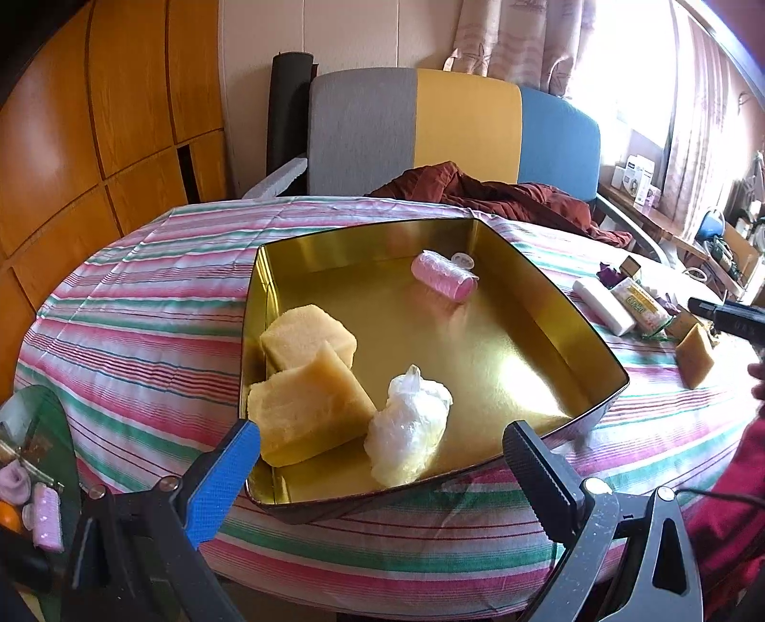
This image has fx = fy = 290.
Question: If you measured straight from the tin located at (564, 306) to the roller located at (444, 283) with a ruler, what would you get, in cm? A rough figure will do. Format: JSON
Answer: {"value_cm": 12}

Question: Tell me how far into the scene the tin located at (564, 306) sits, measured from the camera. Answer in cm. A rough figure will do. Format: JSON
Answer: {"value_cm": 24}

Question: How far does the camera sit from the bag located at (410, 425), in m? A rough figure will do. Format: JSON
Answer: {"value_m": 0.16}

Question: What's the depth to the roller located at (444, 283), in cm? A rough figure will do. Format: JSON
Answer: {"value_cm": 29}

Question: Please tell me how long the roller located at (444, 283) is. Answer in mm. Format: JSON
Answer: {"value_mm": 71}

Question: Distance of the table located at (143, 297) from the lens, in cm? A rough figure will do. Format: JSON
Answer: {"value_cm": 32}

